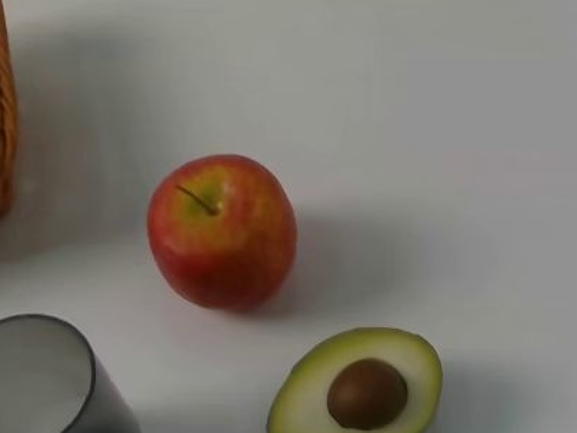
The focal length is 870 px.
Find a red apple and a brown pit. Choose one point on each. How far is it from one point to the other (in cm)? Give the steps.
Red apple: pixel (222, 232), depth ≈ 44.6 cm
Brown pit: pixel (357, 396), depth ≈ 42.0 cm
Gap in the image plane ≈ 10.7 cm
Depth gap = 44.6 - 42.0 = 2.6 cm
Total distance = sqrt(gap in the image plane^2 + depth gap^2) = sqrt(10.7^2 + 2.6^2) = 11.0 cm
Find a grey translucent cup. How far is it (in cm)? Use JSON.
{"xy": [36, 410], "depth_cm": 44.1}
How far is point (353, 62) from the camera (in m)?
0.595
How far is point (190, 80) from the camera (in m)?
0.602
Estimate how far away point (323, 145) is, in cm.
56.1
